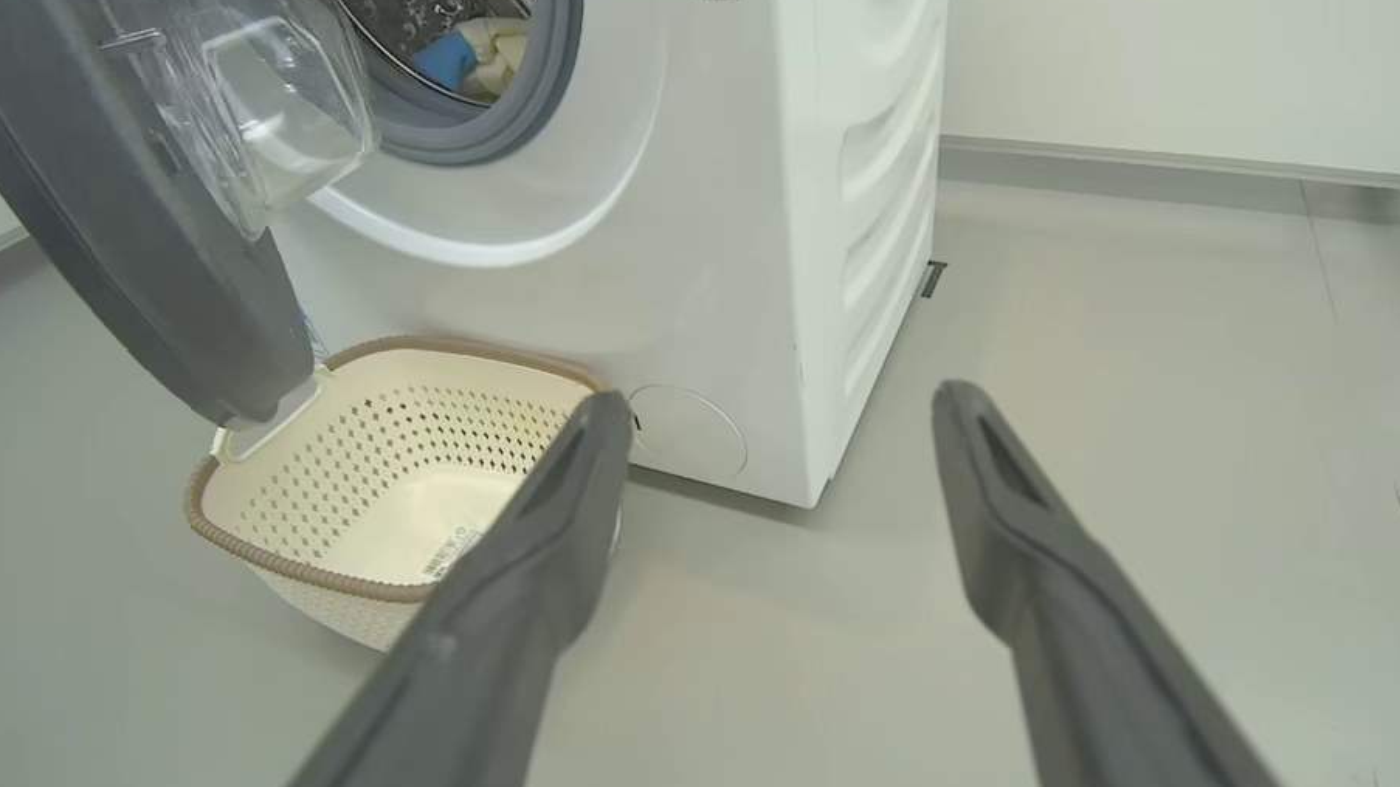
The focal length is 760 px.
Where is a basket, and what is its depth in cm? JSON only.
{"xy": [362, 496], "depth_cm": 68.3}
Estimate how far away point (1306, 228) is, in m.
0.981
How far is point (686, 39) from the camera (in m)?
0.416
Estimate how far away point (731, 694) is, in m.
0.532
